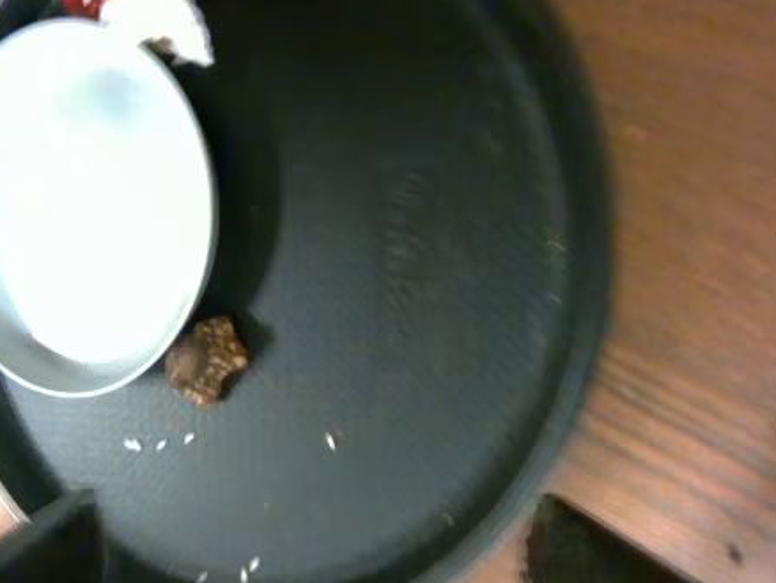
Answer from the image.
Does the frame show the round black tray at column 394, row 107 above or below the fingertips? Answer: above
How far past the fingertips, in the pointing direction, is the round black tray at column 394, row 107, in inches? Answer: 7.2 inches
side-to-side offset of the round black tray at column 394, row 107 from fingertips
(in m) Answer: right: 0.032 metres
